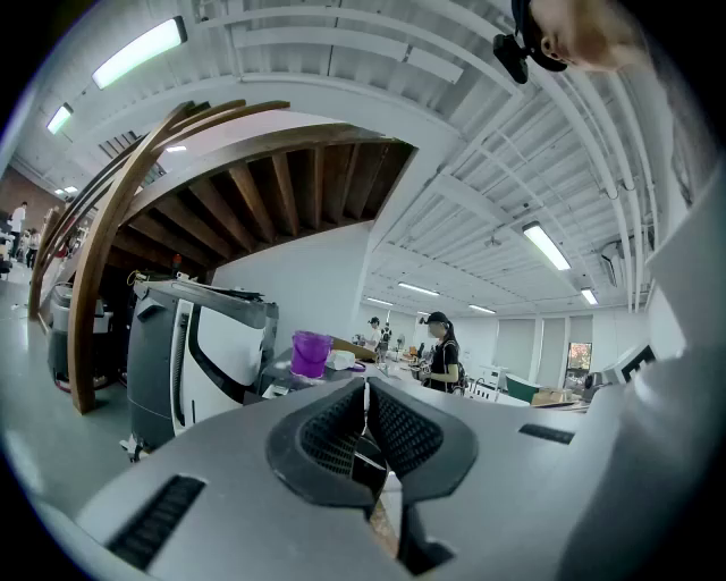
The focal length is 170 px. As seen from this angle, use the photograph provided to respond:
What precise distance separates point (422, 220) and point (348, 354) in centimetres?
209.9

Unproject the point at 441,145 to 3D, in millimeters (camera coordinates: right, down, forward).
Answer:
(562, -1054, 937)

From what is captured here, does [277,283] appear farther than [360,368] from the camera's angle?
Yes

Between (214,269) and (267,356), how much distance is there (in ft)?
4.229

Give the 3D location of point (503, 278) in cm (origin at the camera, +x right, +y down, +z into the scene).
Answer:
(304.1, -31.1, 311.6)

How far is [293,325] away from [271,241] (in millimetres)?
1025

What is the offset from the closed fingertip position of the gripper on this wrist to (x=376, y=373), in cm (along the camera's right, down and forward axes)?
(6.4, 40.6, 80.4)

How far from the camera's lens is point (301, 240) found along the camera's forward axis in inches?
78.63

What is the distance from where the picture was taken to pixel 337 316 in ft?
6.804

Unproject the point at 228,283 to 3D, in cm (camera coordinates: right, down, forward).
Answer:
(-159.1, -11.5, 172.0)

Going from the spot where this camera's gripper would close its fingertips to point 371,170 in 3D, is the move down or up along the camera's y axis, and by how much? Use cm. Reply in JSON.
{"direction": "up", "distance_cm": 116.5}

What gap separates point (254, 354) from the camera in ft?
2.500

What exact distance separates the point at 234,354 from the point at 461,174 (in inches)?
87.57

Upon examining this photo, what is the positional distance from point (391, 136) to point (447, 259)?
2.609 meters

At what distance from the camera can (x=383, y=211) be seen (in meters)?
1.878

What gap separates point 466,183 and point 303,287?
2133 millimetres

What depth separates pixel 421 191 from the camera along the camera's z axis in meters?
1.445

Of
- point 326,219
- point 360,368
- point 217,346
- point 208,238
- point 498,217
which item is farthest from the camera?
point 326,219

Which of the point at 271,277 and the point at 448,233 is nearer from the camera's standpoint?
the point at 271,277

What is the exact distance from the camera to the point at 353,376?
802 millimetres

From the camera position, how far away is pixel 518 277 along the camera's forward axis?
282.9cm

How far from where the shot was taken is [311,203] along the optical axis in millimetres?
1529

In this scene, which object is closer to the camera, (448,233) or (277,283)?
(277,283)

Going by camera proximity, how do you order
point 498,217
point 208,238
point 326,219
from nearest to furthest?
point 208,238 < point 498,217 < point 326,219

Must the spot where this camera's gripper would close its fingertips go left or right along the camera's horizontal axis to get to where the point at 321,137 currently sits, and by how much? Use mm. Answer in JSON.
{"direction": "left", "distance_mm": 272}

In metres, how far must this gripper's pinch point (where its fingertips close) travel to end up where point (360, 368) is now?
0.920

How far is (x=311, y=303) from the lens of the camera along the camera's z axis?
198.2 cm
